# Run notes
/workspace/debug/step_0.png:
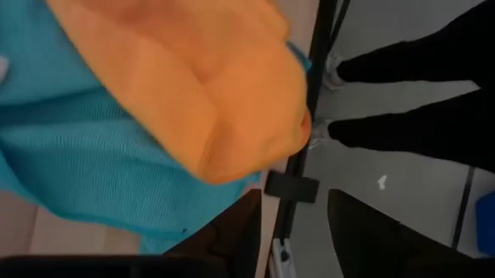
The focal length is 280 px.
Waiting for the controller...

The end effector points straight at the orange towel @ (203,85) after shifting 6.1 cm to the left and 3.5 cm up.
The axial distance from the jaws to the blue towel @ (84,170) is 8.3 cm.
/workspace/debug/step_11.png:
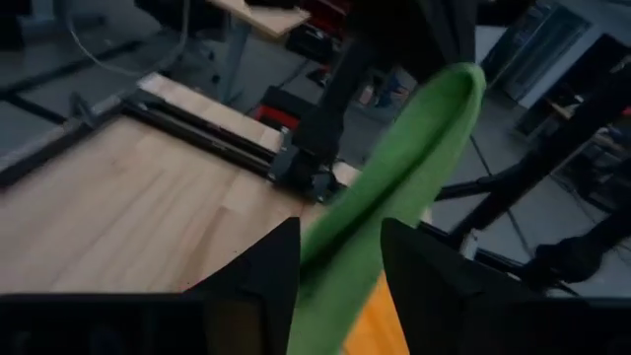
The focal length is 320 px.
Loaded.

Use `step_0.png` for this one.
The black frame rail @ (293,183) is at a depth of 27.9 cm.
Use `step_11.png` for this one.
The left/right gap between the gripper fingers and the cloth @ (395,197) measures 2.3 cm to the right.
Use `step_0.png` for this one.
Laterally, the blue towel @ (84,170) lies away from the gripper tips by 14.6 cm to the left.
